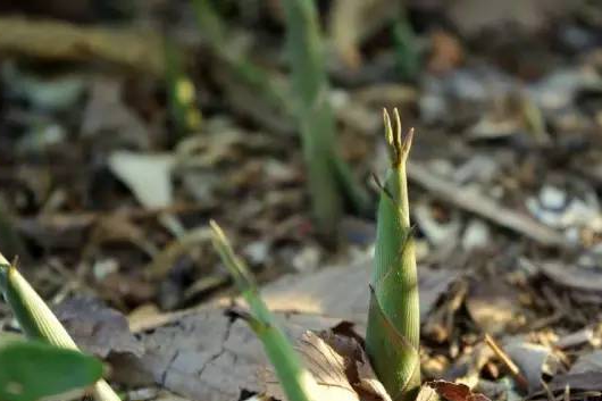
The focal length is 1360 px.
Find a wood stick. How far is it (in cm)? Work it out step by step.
Pixel: (485, 208)
Endpoints: (408, 170), (570, 247)
Apparent span = sqrt((570 - 408)^2 + (247 - 170)^2) = 179 px
True span: about 8.3 cm
Depth = focal length * true span / apparent span = 1360 * 8.3 / 179 = 63.1 cm
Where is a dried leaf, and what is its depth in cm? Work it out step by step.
Pixel: (211, 354)
Endpoints: (134, 366), (336, 320)
Apparent span = sqrt((336 - 134)^2 + (366 - 320)^2) = 207 px
True span: about 7.5 cm
Depth = focal length * true span / apparent span = 1360 * 7.5 / 207 = 49.3 cm
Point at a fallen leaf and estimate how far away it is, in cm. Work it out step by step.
Pixel: (235, 349)
Endpoints: (142, 372), (451, 272)
Apparent span = sqrt((451 - 142)^2 + (372 - 272)^2) = 325 px
True span: about 11.9 cm
Depth = focal length * true span / apparent span = 1360 * 11.9 / 325 = 49.8 cm
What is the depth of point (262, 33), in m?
0.811
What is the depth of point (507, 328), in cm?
52.5
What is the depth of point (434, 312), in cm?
52.3
